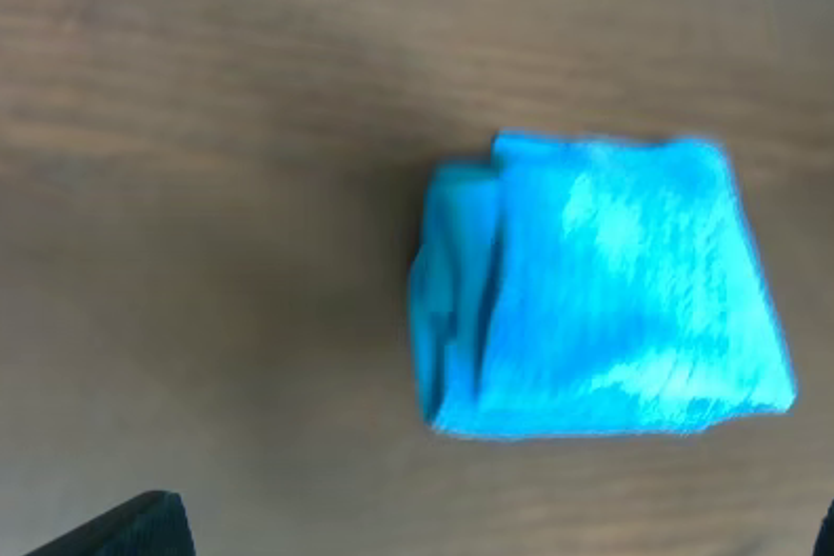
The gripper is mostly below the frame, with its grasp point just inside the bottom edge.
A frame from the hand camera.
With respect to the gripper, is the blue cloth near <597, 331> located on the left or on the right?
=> Right.
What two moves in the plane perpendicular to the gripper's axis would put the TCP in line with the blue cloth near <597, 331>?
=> 4 cm to the right / 6 cm down.
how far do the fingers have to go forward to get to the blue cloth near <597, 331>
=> 17 cm.
